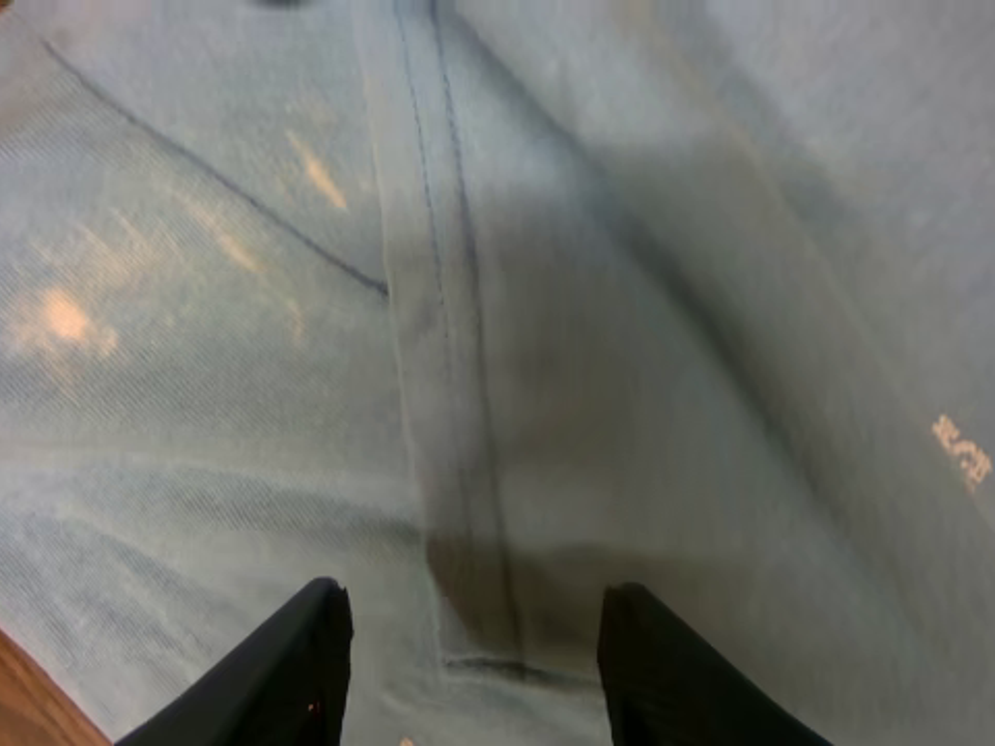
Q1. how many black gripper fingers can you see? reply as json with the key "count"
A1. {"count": 2}

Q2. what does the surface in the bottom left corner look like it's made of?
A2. brown wood, by the look of it

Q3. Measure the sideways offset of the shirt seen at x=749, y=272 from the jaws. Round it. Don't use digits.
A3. Right by five centimetres.

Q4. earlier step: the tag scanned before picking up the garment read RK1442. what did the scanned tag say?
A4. the tag read RK1442.

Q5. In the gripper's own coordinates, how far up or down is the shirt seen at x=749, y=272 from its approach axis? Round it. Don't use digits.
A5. Up by four centimetres.

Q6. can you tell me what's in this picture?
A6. a close-up of grayish-blue cloth with stitched seams and a few pale orange marks, with two black gripper tips at the bottom and a bit of brown surface in the corner.

